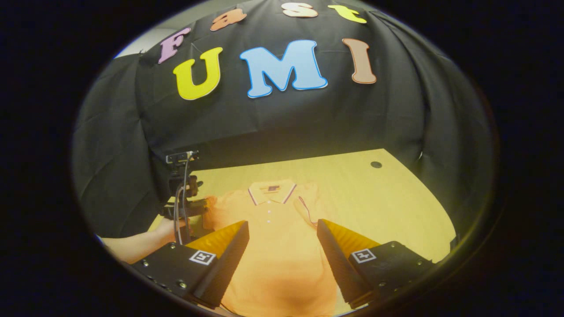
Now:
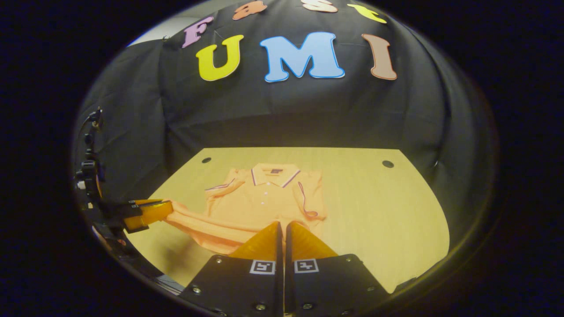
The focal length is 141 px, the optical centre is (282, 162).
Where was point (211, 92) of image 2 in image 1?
[193, 111]
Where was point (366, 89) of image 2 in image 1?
[349, 95]
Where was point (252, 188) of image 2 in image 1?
[254, 208]
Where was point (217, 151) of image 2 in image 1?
[207, 173]
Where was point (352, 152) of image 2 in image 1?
[341, 158]
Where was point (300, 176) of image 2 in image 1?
[298, 190]
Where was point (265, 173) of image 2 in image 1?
[262, 191]
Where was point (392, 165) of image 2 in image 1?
[380, 165]
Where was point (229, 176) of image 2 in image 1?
[226, 199]
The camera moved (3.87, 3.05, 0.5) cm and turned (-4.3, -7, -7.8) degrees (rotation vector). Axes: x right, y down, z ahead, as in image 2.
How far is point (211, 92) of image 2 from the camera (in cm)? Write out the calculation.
In image 1: (193, 111)
Lens distortion: too large to triangulate
Depth ≈ 61.0 cm
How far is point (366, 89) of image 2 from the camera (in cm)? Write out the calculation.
In image 1: (349, 95)
Lens distortion: too large to triangulate
Depth ≈ 46.0 cm
